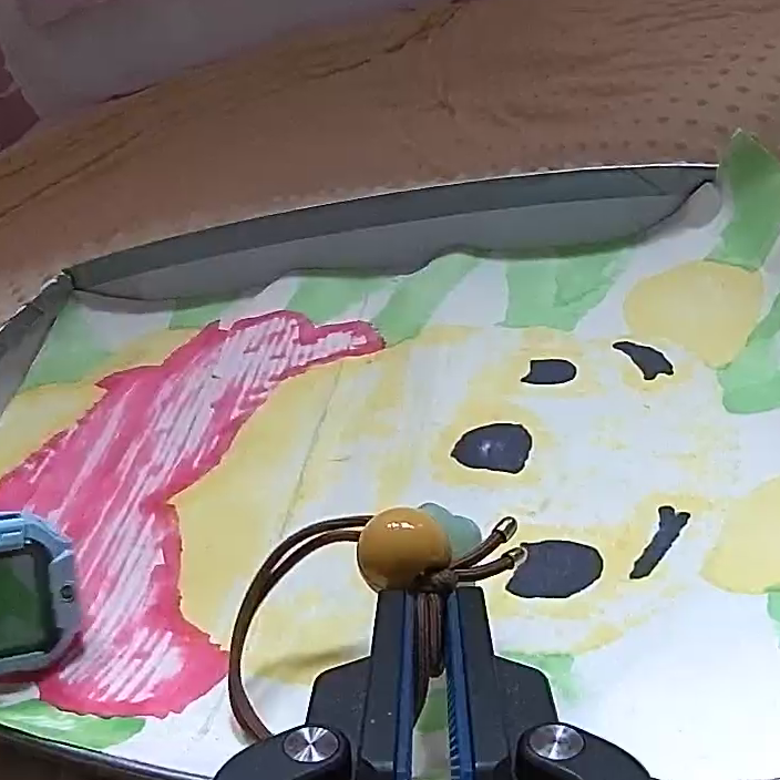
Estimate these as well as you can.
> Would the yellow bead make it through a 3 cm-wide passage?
yes
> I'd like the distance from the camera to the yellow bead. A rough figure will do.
That's 12 cm.
